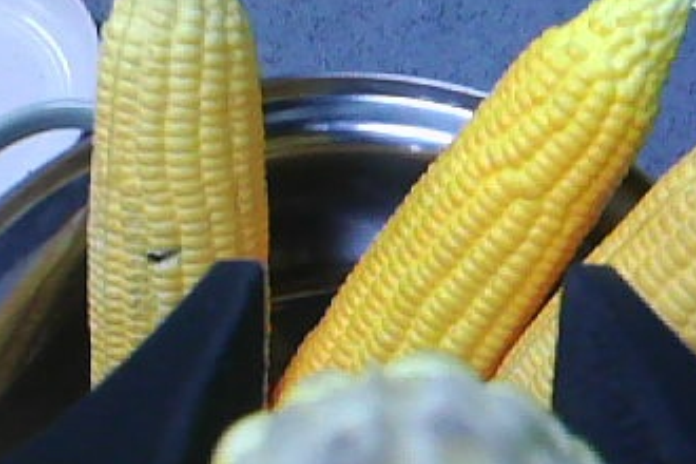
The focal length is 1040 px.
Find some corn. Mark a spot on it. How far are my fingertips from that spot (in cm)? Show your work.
Where the fingertips would meet: at (429, 343), depth ≈ 12.0 cm
Corn: at (176, 174), depth ≈ 26.3 cm
Ahead = object depth − fingertip depth = 26.3 − 12.0 = 14.3 cm
Right of the fingertips ≈ -6.4 cm
Down from the fingertips ≈ -0.7 cm
Straight-line distance = √(ahead² + right² + down²) = √(14.3² + (-6.4)² + (-0.7)²) = 15.7 cm
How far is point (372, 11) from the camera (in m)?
0.534
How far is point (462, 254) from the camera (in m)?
0.272
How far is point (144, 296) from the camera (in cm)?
27.3
